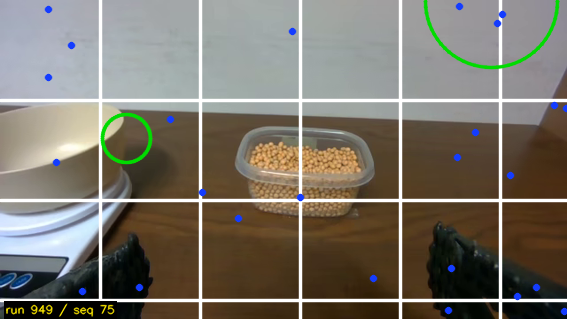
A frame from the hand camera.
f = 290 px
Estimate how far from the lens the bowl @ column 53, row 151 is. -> 0.369 m
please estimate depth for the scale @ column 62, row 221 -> 0.285 m
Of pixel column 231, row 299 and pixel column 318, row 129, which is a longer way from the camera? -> pixel column 318, row 129
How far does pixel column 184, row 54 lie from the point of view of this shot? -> 0.561 m
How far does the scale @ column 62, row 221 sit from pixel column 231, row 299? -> 0.188 m
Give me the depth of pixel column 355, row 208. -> 0.367 m
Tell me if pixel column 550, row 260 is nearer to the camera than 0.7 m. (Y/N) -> Y
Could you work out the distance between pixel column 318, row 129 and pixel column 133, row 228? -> 0.260 m
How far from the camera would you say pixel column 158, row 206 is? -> 0.363 m
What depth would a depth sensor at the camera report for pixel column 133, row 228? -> 0.330 m
